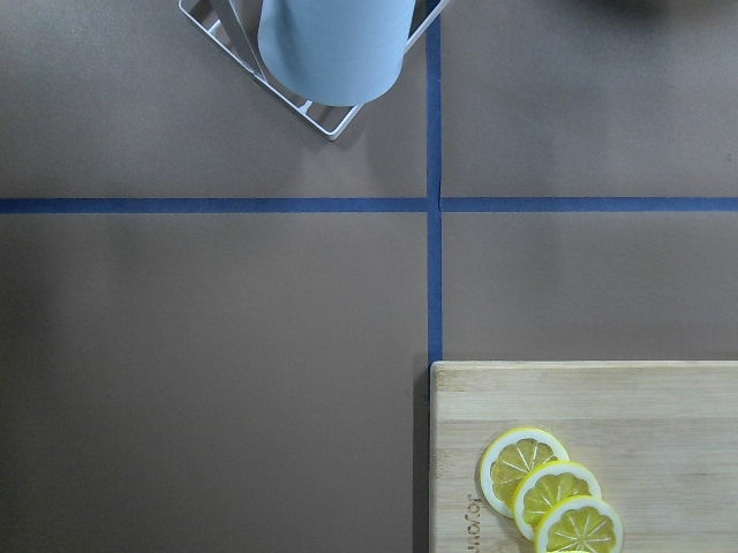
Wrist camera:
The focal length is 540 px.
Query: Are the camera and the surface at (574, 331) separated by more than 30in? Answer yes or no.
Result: No.
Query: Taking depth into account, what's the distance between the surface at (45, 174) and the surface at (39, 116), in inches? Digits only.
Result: 1.5
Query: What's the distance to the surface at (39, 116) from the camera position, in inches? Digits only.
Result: 13.9
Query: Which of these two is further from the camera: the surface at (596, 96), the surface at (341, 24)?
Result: surface at (596, 96)
